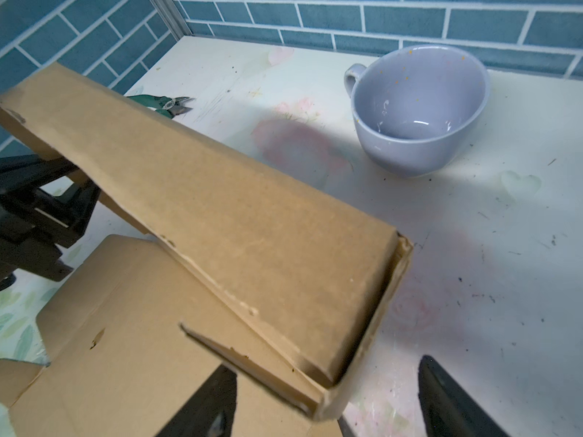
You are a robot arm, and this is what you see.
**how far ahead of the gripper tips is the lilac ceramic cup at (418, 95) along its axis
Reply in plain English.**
The fingertips would draw level with the lilac ceramic cup at (418, 95) after a forward move of 247 mm.

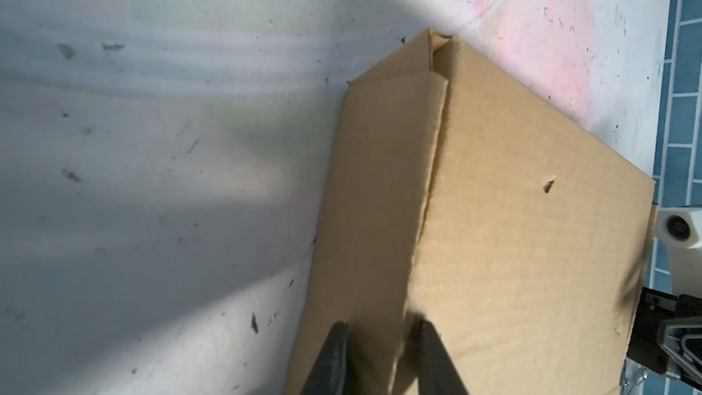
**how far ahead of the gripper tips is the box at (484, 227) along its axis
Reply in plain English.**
The fingertips would draw level with the box at (484, 227) after a forward move of 20 mm.

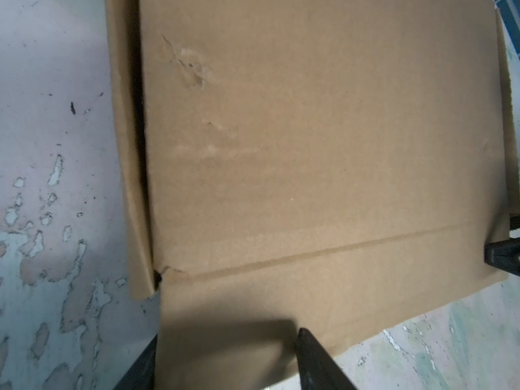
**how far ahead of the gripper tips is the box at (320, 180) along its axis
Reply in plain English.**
The fingertips would draw level with the box at (320, 180) after a forward move of 31 mm.

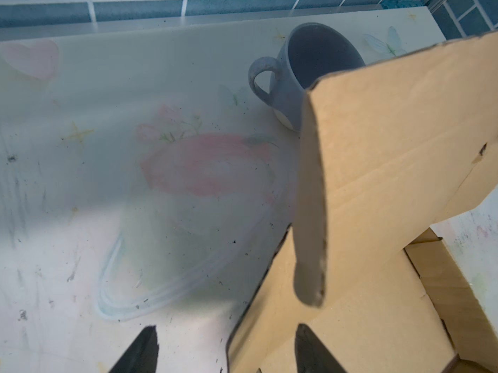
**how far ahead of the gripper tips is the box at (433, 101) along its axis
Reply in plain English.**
The fingertips would draw level with the box at (433, 101) after a forward move of 31 mm.

